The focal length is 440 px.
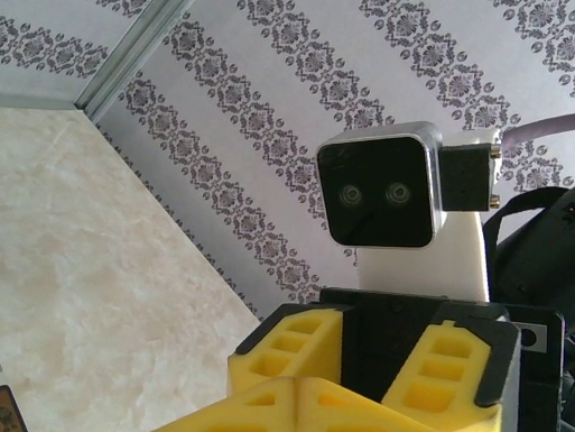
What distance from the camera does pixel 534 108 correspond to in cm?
63.8

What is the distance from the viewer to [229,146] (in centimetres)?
77.6

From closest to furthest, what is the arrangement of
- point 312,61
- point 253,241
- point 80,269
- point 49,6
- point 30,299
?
point 30,299 → point 80,269 → point 49,6 → point 312,61 → point 253,241

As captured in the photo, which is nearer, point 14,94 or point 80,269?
point 80,269

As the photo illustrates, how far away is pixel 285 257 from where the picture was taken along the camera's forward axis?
780mm

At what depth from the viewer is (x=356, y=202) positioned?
16.7cm

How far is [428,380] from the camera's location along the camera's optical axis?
11.0 centimetres

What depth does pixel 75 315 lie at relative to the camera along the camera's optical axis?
0.47 meters

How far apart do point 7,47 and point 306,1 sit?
431 millimetres

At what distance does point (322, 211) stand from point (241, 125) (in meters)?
0.20

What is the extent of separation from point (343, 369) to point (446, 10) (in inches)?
25.19

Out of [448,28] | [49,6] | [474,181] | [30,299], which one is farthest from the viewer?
[448,28]

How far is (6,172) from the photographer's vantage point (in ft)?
1.77

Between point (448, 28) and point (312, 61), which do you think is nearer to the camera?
point (448, 28)

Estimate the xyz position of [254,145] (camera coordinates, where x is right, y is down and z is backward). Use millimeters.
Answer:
(-55, -120, -763)

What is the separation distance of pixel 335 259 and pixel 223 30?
1.391 feet

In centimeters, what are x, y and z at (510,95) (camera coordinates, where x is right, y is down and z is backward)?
(32.5, -17.4, -64.4)

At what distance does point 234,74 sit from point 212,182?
187mm

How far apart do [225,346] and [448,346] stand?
54.3cm

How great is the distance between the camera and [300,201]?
0.76m

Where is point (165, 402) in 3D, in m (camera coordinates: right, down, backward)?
(-0.137, 0.208, -0.483)

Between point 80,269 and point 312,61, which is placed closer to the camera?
point 80,269

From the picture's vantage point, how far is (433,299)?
15.5 cm
